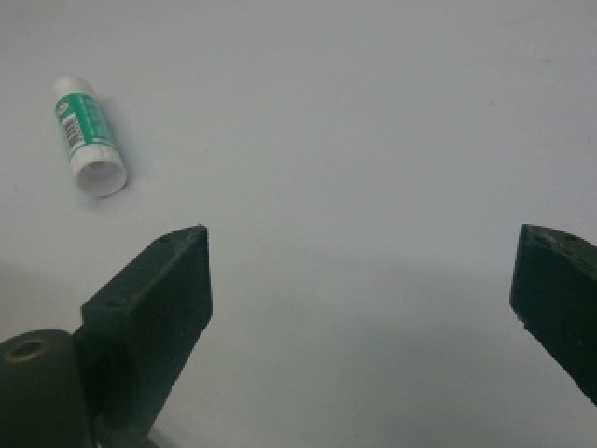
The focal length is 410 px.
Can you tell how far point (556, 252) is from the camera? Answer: 7.8 cm
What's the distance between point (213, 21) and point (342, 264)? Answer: 25.5 cm
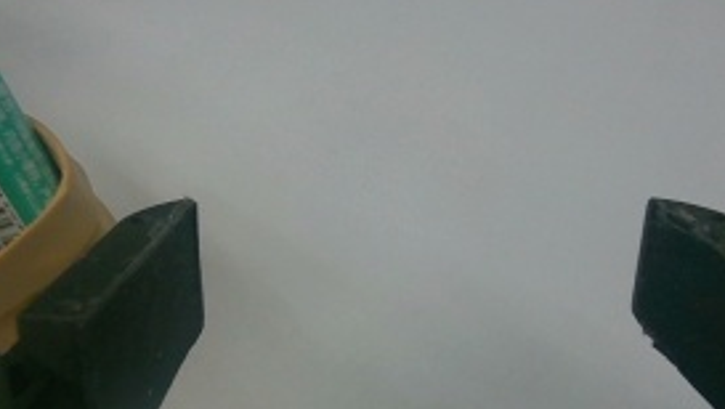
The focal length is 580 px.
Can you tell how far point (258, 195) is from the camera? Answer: 25.3 cm
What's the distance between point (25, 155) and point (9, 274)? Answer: 3.8 cm
